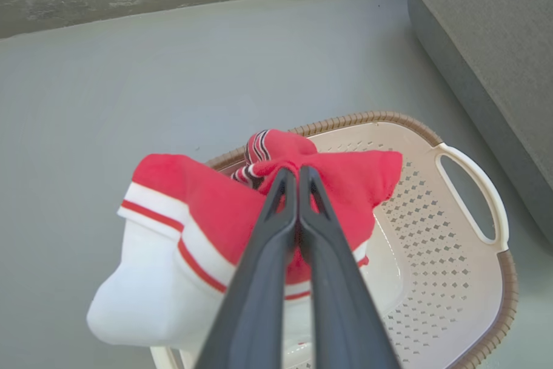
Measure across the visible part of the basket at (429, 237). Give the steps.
True size ≈ 22.0 cm
Edge pixels: (371, 111), (485, 356)
Apparent size = √((485 - 371)² + (356 - 111)²) = 270 px
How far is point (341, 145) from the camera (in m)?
0.31
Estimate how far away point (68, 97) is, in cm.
38.3
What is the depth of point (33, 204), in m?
0.33
